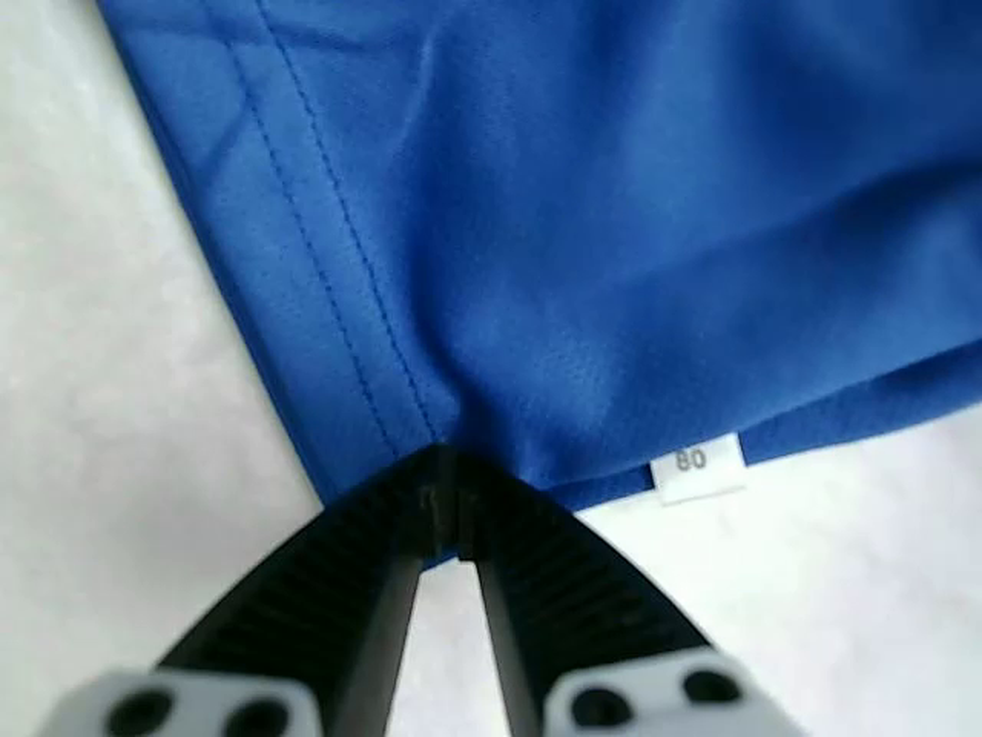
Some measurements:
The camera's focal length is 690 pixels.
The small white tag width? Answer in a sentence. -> The breadth of the small white tag is about 15 mm.
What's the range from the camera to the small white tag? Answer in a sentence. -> From the lens, the small white tag is about 115 mm away.
